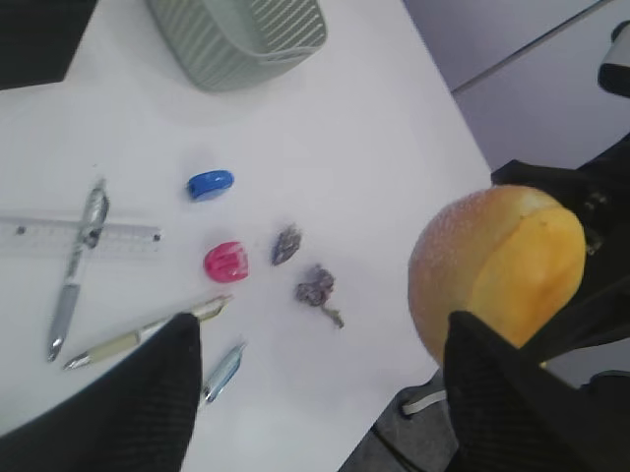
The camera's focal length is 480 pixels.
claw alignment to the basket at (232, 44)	8.0 cm left / 6.3 cm up
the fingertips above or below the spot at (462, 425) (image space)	above
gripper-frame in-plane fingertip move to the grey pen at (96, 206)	18.6 cm left / 6.2 cm down
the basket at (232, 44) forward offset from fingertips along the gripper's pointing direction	36.8 cm
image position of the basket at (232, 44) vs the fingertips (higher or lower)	higher
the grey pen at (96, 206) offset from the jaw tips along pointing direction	28.0 cm
